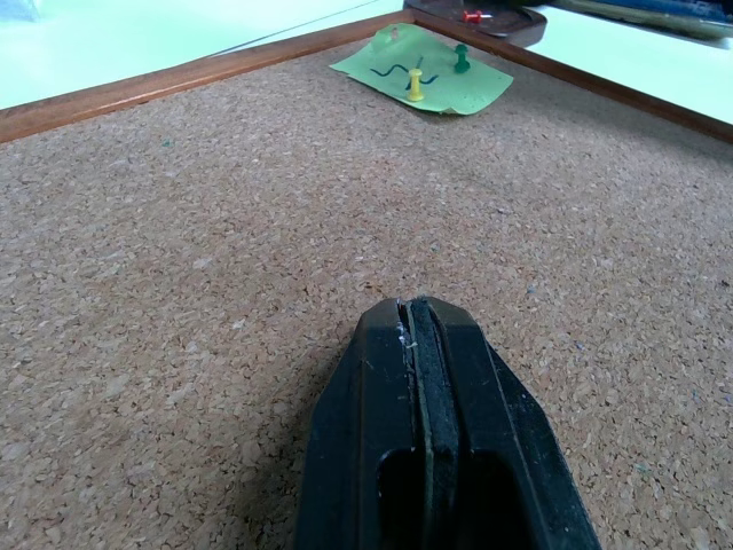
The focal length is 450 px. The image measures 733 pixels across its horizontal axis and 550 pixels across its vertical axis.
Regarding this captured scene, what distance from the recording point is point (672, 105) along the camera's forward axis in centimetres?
23.1

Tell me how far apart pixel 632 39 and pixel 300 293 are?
0.383 meters

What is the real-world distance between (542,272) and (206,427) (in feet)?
0.331

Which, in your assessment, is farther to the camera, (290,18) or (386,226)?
(290,18)

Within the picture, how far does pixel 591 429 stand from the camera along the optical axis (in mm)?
100

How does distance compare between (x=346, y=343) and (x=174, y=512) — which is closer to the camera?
(x=174, y=512)

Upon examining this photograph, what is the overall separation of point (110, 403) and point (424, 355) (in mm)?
66

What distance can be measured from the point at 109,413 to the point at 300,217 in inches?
2.96

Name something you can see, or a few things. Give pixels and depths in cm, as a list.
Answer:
- red pushpin (472, 17): 30.0 cm
- yellow pushpin (415, 86): 21.3 cm

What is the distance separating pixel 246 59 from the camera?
8.53 inches

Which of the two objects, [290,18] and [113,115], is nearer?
[113,115]

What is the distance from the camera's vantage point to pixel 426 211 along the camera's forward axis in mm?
150

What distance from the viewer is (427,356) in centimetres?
7.3

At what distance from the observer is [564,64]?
255 millimetres

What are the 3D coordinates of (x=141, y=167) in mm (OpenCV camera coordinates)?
(-75, -37, 150)

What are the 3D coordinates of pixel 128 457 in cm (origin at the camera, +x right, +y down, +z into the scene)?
(-4.5, 3.5, 8.5)

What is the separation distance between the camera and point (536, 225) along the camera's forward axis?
151 millimetres

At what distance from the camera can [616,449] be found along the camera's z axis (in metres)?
0.097
